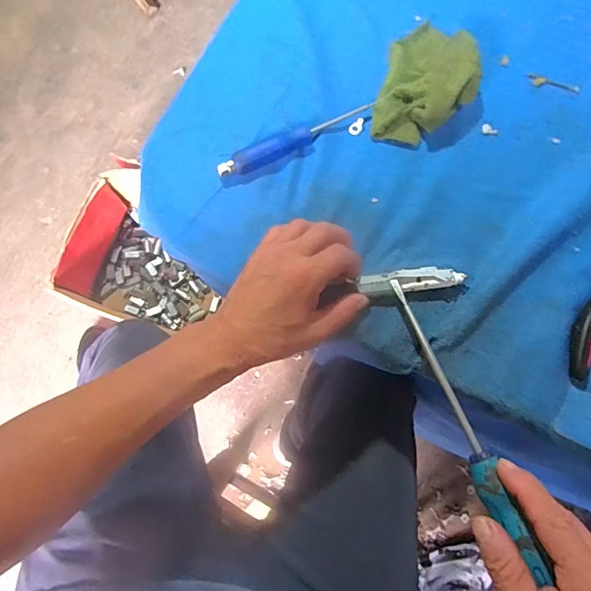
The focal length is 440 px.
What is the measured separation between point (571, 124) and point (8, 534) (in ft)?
1.815

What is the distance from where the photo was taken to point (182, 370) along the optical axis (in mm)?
315

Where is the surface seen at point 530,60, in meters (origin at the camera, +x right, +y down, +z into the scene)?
(0.232, -0.232, 0.437)

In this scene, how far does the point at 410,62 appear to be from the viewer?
430 millimetres

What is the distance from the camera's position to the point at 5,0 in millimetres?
1199

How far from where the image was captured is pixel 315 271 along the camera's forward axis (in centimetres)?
33.3

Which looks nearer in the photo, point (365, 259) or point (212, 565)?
point (365, 259)

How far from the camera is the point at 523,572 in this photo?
0.263 meters

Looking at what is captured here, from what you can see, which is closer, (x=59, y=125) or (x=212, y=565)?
(x=212, y=565)

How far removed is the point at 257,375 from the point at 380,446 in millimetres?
533

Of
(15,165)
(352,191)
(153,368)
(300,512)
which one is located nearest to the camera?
(153,368)

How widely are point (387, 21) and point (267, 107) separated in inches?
6.18

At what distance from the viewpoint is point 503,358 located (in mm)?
368

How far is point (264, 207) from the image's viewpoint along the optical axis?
1.317 feet

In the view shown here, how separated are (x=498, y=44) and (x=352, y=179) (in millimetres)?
212

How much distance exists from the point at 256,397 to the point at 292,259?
2.287 ft

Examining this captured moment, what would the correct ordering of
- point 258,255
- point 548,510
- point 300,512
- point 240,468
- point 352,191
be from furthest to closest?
1. point 240,468
2. point 300,512
3. point 352,191
4. point 258,255
5. point 548,510

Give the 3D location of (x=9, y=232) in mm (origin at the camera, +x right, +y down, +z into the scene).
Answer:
(-686, -150, 1060)

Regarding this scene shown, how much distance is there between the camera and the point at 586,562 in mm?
242

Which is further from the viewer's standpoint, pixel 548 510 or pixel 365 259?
pixel 365 259

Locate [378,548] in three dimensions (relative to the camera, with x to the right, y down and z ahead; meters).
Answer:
(0.080, 0.246, 0.430)

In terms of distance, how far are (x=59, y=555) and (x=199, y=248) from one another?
307 mm

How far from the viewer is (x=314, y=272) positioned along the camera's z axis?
0.332m
